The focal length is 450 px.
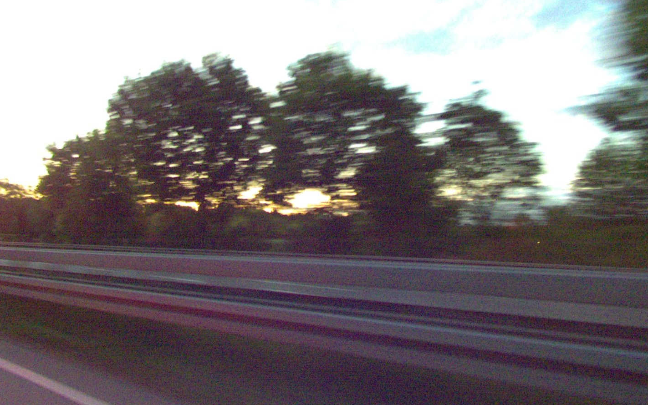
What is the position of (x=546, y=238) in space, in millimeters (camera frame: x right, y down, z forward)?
(8664, 1396, 18633)

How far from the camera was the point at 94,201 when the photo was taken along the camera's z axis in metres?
37.6

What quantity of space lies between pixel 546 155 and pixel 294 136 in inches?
415

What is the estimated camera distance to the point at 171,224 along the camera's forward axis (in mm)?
35123

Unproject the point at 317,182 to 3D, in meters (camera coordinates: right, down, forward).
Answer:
(-0.35, -0.93, 21.68)

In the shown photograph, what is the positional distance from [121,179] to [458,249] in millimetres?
29629

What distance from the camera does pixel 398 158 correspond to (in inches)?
854

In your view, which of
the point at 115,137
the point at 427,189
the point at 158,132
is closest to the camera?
the point at 427,189

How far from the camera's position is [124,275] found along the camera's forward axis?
24.9 ft

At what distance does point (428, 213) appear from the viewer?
21.1 m

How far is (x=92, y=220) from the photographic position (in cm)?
4032

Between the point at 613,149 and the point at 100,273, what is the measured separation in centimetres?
3146

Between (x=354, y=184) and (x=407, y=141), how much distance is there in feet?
11.6

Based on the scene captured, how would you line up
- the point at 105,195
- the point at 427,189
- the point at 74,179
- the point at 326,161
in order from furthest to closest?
the point at 74,179 > the point at 105,195 > the point at 427,189 > the point at 326,161

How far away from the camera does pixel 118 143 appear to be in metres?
31.5

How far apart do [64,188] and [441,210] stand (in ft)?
118

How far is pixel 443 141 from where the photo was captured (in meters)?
22.6

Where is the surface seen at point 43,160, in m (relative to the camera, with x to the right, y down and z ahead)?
(-28.36, -4.16, 43.87)

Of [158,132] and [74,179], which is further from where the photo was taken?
[74,179]

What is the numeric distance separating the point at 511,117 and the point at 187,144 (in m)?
18.2

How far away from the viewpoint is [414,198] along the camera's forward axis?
72.7 feet

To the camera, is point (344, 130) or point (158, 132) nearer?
point (344, 130)
